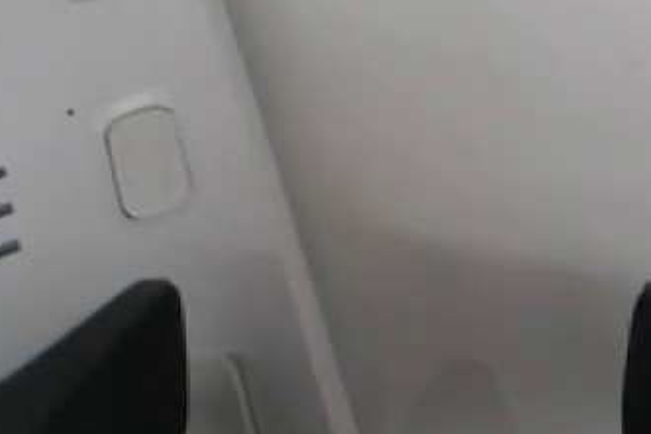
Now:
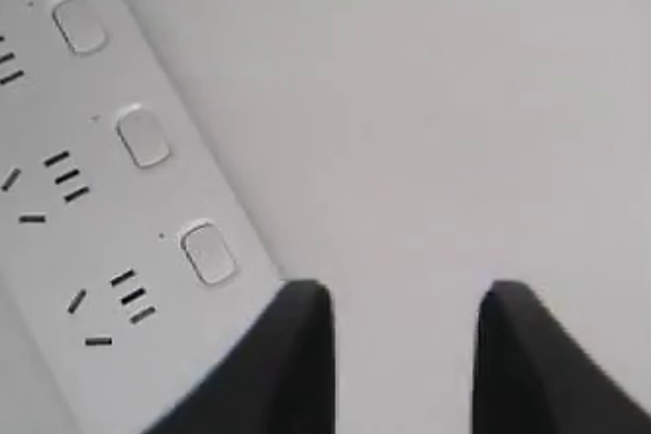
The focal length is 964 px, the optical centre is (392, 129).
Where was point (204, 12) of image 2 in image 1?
[415, 162]
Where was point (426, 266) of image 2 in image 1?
out of view
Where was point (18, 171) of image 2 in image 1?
out of view
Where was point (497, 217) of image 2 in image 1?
out of view
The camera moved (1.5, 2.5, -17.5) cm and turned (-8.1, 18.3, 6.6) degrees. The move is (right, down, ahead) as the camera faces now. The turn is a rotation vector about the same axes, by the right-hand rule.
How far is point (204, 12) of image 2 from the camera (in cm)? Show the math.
Match in image 1: (415, 162)
Lens distortion: small
Corrected for the turn = (415, 162) rotated by (8.1, -18.3, -6.6) degrees = (94, 38)
Parallax in x = 94 - 204 = -110 px
Pixels from centre = 94 - 392 = -298 px
Depth = (focal length * move right - pixels from centre * move ahead) / parallax = (964 * 1.5 - (-298) * (-17.5)) / (-110) = (1446 - 5215) / (-110) = -3769 / (-110) = 34.3 cm
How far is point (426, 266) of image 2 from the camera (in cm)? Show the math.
Match in image 1: out of view, so can't triangulate
Depth by eye ≈ 33.4 cm
